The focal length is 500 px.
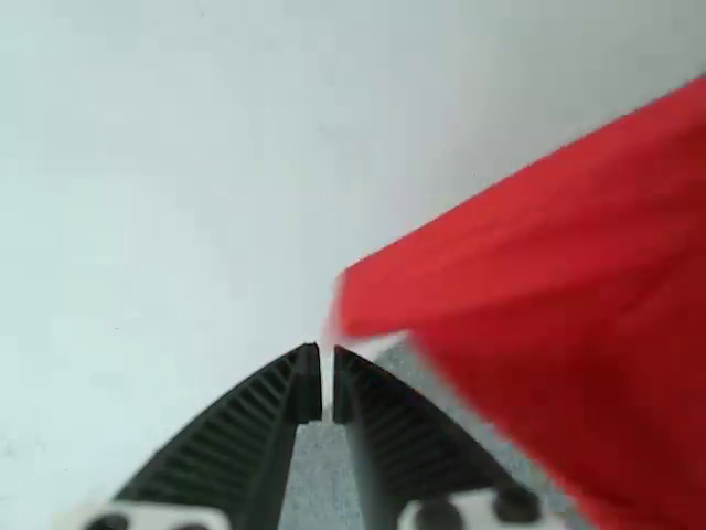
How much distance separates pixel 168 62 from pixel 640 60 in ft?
1.004

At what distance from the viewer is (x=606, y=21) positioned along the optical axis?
1.079ft

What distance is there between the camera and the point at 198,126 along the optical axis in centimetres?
30.5

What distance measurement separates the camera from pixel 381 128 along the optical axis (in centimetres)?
31.9

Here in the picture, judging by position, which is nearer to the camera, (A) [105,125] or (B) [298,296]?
(A) [105,125]

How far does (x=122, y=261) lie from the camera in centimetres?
33.2

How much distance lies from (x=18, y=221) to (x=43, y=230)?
0.61 inches

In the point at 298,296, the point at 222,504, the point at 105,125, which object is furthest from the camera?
the point at 298,296

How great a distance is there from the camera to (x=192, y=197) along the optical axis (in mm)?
320

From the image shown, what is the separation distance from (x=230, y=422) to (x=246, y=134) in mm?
242

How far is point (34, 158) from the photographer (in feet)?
1.006

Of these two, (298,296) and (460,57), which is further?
(298,296)

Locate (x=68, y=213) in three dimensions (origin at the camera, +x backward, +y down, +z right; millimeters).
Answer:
(-320, -33, -180)

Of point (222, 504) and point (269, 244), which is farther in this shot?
point (269, 244)

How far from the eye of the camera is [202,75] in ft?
0.970

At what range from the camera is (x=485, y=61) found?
0.319 meters

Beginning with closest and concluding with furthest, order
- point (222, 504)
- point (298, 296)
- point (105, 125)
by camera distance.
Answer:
point (222, 504), point (105, 125), point (298, 296)

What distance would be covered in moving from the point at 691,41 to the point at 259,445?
15.35 inches

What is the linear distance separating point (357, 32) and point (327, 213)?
0.112m

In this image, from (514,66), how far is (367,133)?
0.105m

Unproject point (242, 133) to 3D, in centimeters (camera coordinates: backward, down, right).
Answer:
(-30.8, -8.2, -6.7)

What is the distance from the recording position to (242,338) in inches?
14.13

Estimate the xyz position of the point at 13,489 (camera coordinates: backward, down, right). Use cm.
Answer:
(-39.4, 17.8, -26.9)
